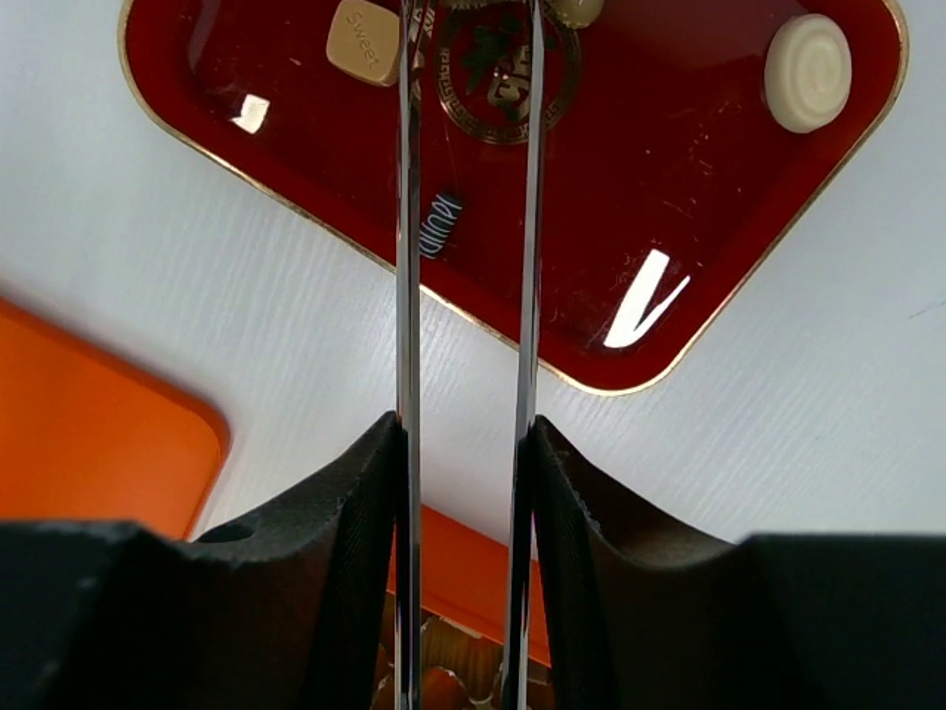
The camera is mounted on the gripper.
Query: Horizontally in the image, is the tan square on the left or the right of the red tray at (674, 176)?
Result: Left.
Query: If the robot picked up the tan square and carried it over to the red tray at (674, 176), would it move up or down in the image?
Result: Down.
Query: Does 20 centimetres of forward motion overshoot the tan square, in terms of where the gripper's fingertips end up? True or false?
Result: True.
